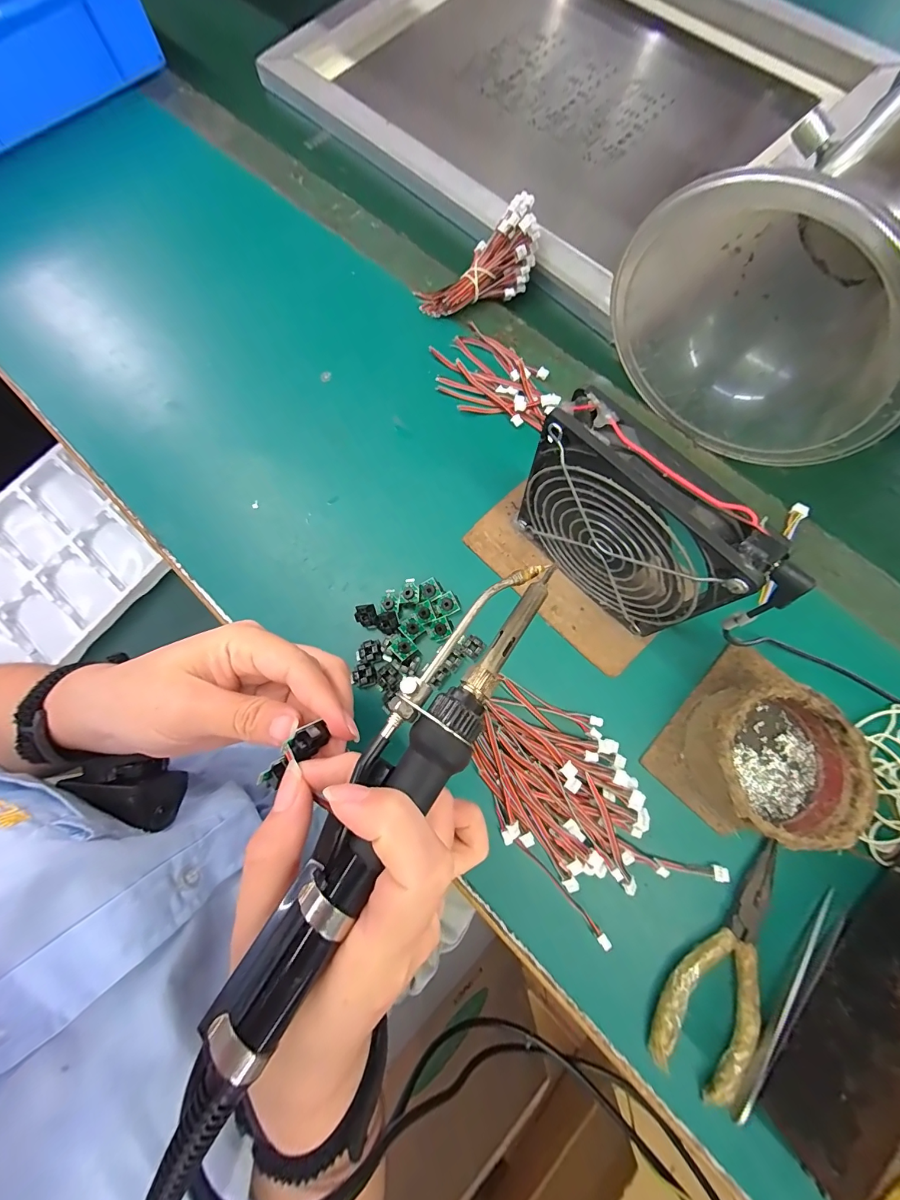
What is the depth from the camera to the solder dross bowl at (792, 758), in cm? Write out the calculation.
Edge pixels: (717, 774), (873, 774)
True span across the view: about 9.2 cm
Span in pixels = 873 - 717 = 156 px
Focal length: about 410 px
Depth = focal length * true span / span in pixels = 410 * 9.2 / 156 = 24.2 cm
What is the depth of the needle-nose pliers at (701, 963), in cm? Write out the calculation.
Edge pixels: (771, 840), (726, 1108)
True span across the view: about 15.1 cm
Span in pixels = sqrt((771 - 726)^2 + (1108 - 840)^2) = 272 px
Depth = focal length * true span / span in pixels = 410 * 15.1 / 272 = 22.8 cm
